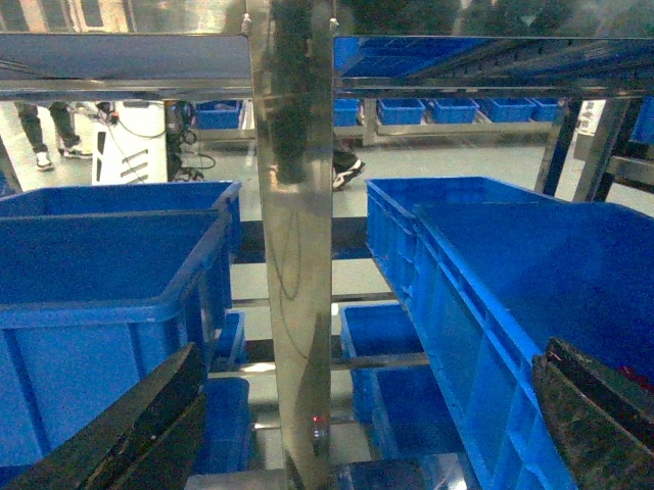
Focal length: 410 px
From the viewpoint of this photo, the spot at pixel (265,139) is 20 cm away.
From the viewpoint of this photo, the spot at pixel (180,370) is 9 cm away.
From the viewpoint of this photo, the spot at pixel (323,127) is 19 cm away.
From the viewpoint of this photo, the spot at pixel (121,348) is 35 cm away.
From the viewpoint of this photo, the spot at pixel (607,461) is 8 cm away.
